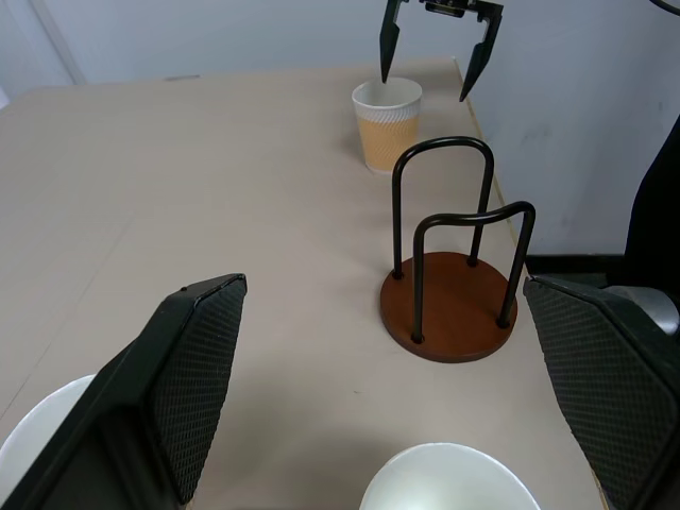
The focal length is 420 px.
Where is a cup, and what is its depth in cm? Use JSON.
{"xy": [393, 112], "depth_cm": 39.8}
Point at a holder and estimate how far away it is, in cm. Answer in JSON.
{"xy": [459, 328], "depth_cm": 29.5}
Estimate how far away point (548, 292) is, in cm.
9.3
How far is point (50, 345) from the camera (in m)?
0.334
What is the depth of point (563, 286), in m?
0.088
